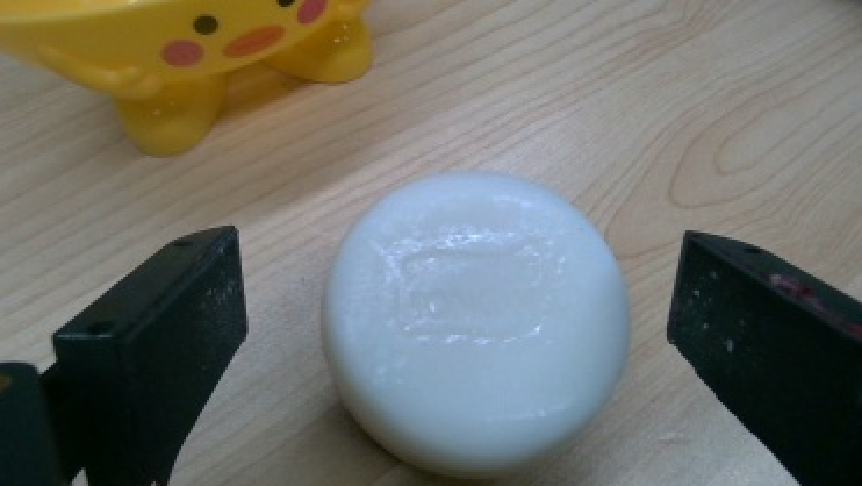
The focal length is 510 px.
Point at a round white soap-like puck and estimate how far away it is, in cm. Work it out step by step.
Position in the image: (477, 305)
Edge pixels: (365, 429), (579, 215)
Size in pixels = sqrt((579 - 365)**2 + (429 - 215)**2) = 303 px
Physical size ~ 6.3 cm
Depth = focal length * physical size / size in pixels = 510 * 6.3 / 303 = 10.6 cm
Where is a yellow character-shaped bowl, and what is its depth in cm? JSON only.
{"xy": [140, 19], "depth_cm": 11.3}
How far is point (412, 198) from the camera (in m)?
0.113
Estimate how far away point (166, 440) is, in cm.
6.8
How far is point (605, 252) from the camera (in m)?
0.108
